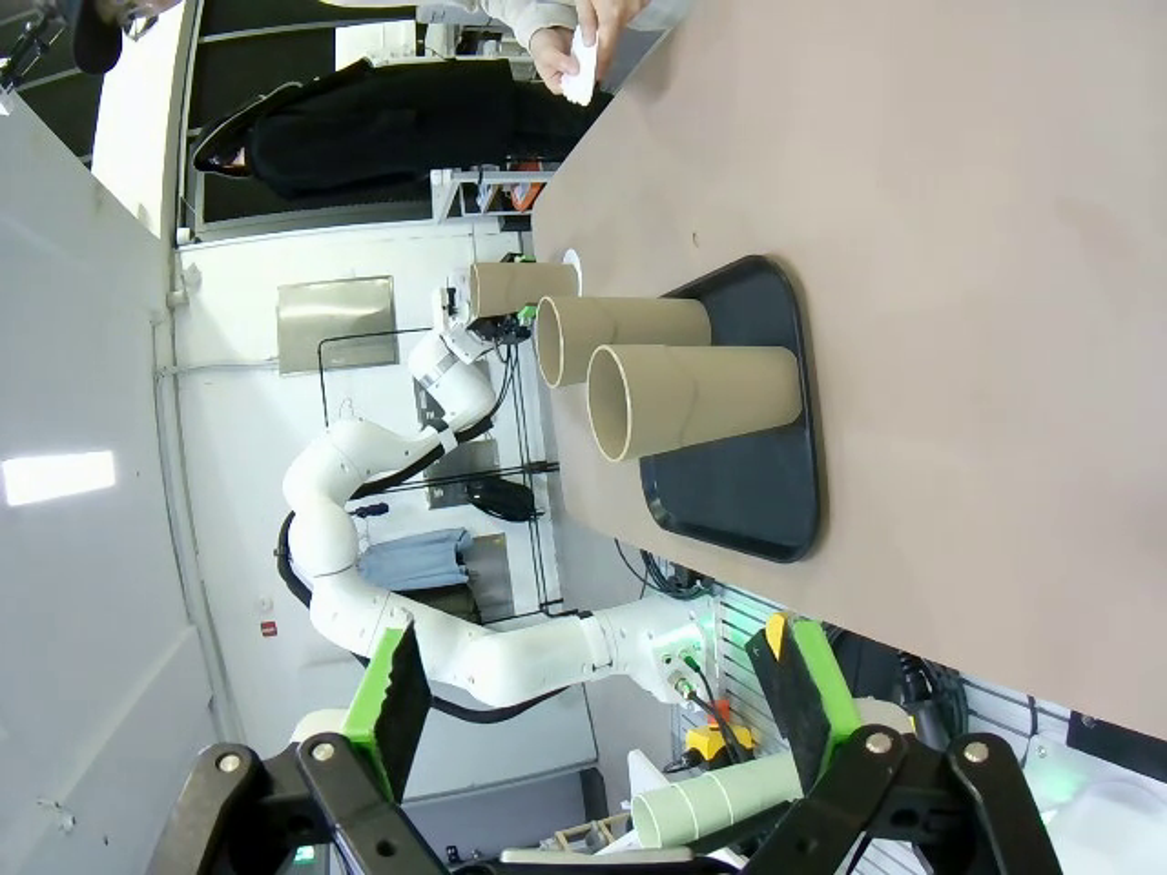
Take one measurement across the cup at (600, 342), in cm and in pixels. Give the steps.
Physical size ≈ 16.8 cm
Opposite edges: (537, 342), (708, 342)
Apparent size = 708 − 537 = 171 px
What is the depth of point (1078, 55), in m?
0.223
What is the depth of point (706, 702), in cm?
97.3
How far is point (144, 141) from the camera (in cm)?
330.5
